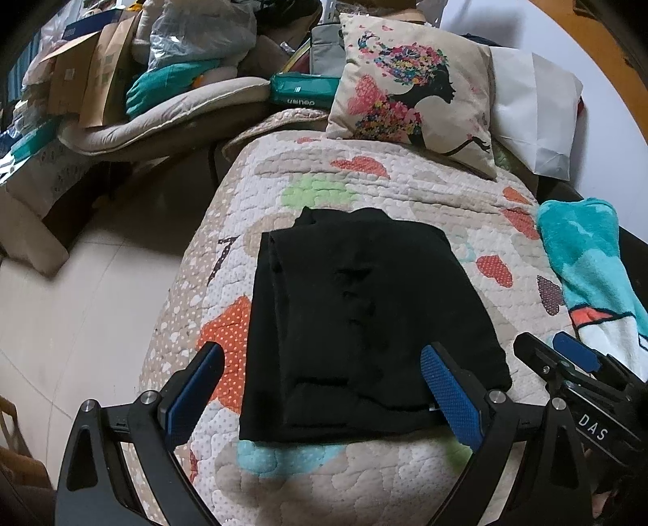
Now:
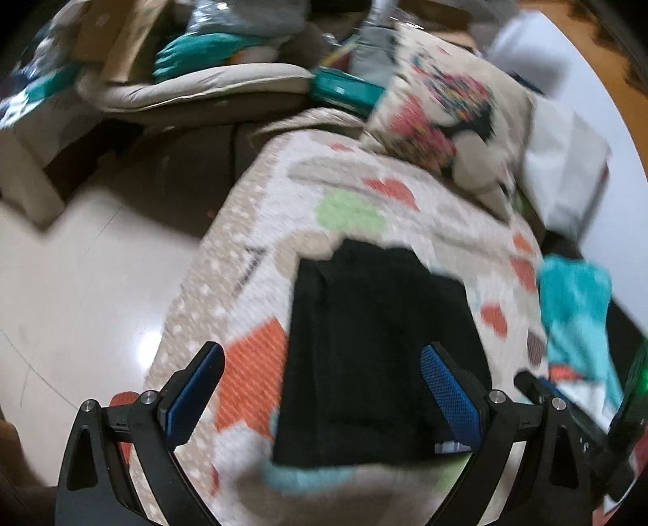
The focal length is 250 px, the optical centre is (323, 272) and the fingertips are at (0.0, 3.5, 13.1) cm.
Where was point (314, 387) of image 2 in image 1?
[276, 351]
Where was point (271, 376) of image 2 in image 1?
[242, 350]
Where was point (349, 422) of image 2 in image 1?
[326, 389]
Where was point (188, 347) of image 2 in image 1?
[171, 339]
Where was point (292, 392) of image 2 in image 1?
[257, 359]
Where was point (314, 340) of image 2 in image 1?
[275, 305]
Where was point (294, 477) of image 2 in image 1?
[272, 456]
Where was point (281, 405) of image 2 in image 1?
[247, 374]
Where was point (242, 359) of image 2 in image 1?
[215, 338]
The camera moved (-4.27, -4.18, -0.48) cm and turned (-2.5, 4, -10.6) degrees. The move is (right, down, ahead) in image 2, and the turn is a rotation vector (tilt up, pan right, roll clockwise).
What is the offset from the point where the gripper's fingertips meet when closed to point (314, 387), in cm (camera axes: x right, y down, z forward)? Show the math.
In image 1: (276, 351)
Lens distortion: small
Corrected for the turn = (276, 351) rotated by (2.5, -4, 10.6) degrees = (246, 329)
Parallax in x = 246 - 314 = -68 px
Pixels from centre = 246 - 323 = -77 px
Depth = (focal length · move right - pixels from centre · move ahead) / parallax = (250 · (-4.27) - (-77) · (-0.48)) / (-68) = (-1067.5 - 36.96) / (-68) = -1104.46 / (-68) = 16.2 cm
Right of the camera ≈ -0.6 cm
Down from the camera ≈ 8.1 cm
From the fingertips = (right, down, depth) - fingertips = (-0.6, 8.1, 16.2) - (0.0, 3.5, 13.1) = (-0.6, 4.6, 3.1) cm
Would closing now pinch that exact spot? no
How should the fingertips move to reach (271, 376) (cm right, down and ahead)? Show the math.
In image 1: (242, 350)
Lens distortion: small
Corrected for the turn = (242, 350) rotated by (2.5, -4, 10.6) degrees = (211, 322)
Parallax in x = 211 - 271 = -60 px
Pixels from centre = 211 - 323 = -112 px
Depth = (focal length · move right - pixels from centre · move ahead) / parallax = (250 · (-4.27) - (-112) · (-0.48)) / (-60) = (-1067.5 - 53.76) / (-60) = -1121.26 / (-60) = 18.7 cm
Right of the camera ≈ -4.2 cm
Down from the camera ≈ 8.4 cm
From the fingertips = (right, down, depth) - fingertips = (-4.2, 8.4, 18.7) - (0.0, 3.5, 13.1) = (-4.2, 4.9, 5.6) cm
Would closing now pinch that exact spot? no
